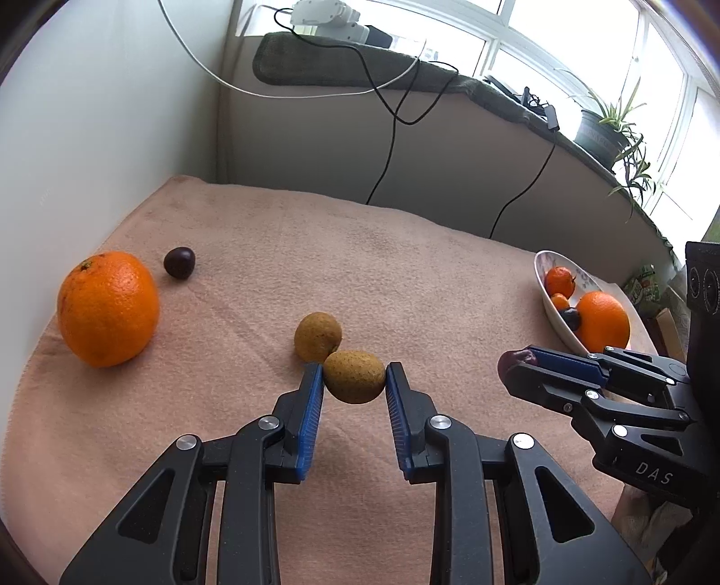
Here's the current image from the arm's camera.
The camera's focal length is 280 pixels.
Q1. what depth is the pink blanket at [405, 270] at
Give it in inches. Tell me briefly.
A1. It's about 9.1 inches away.

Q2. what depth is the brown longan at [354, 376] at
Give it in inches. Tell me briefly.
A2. It's about 4.3 inches away.

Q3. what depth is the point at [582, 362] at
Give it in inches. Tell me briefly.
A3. It's about 4.5 inches away.

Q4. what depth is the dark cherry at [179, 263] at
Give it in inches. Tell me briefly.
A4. It's about 6.6 inches away.

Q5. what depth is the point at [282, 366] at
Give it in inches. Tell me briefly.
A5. It's about 6.0 inches away.

